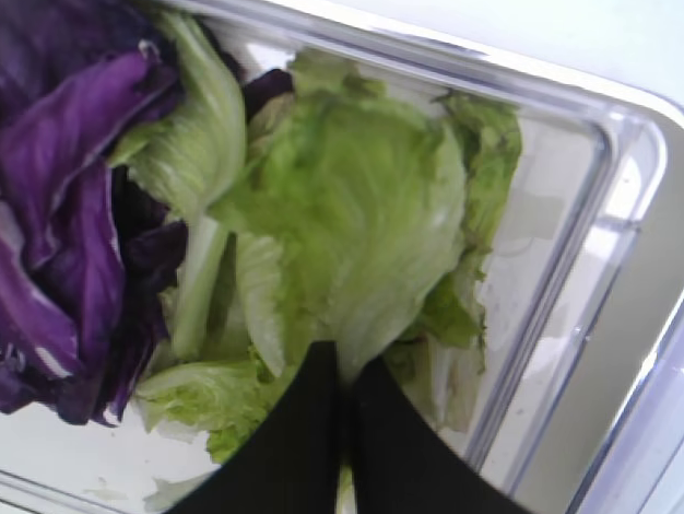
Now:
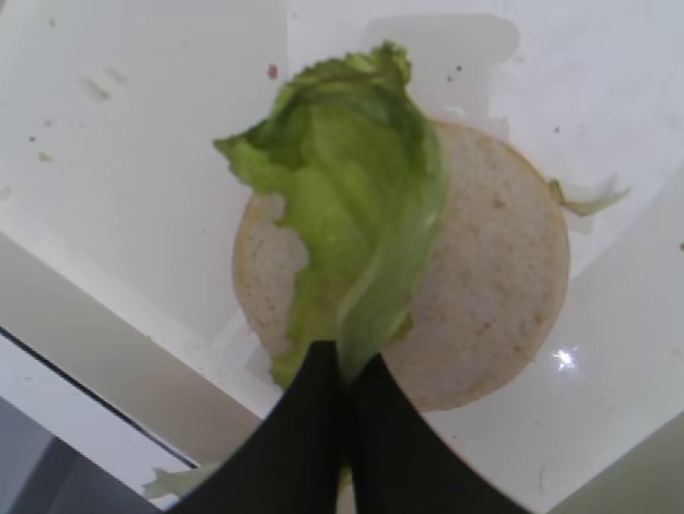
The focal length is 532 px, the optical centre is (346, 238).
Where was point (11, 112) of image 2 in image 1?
out of view
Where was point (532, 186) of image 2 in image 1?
out of view
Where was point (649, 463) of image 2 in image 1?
out of view
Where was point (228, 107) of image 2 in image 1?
out of view
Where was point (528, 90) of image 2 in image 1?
out of view
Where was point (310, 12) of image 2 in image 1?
out of view
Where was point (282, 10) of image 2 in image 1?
out of view
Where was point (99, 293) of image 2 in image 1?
out of view
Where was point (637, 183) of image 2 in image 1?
out of view
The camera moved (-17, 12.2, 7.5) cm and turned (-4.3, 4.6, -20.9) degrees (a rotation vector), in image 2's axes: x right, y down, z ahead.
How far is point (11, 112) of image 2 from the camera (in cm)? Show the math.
Same point in image 1: out of view, so can't triangulate
Estimated depth ~ 16.6 cm
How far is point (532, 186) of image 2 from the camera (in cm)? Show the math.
Same point in image 1: out of view, so can't triangulate
Estimated depth ~ 13.5 cm
